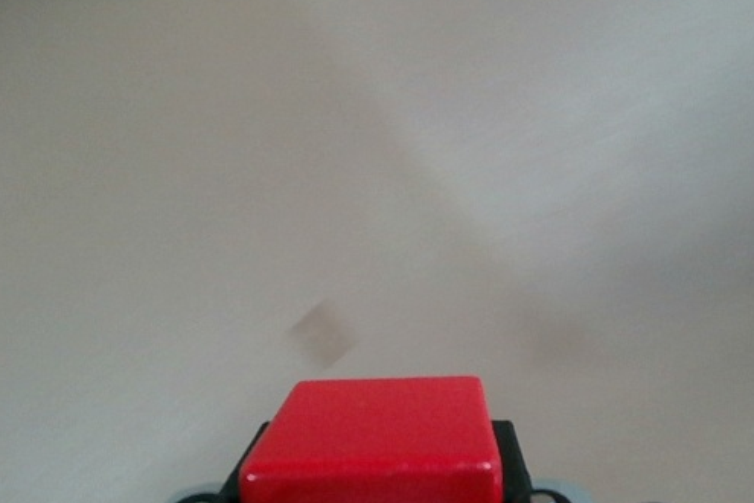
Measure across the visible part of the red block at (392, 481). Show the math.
True span ≈ 5.0 cm
Endpoints: (239, 481), (500, 481)
Span in pixels = 500 - 239 = 261 px
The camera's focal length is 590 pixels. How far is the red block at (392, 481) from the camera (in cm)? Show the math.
Depth = focal length × true span / span in pixels = 590 × 5.0 / 261 = 11.3 cm
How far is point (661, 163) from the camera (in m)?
0.314
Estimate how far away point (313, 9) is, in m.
0.333
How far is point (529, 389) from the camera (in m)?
0.304
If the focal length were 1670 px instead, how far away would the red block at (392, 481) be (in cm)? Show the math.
Depth = focal length × true span / span in pixels = 1670 × 5.0 / 261 = 32.0 cm
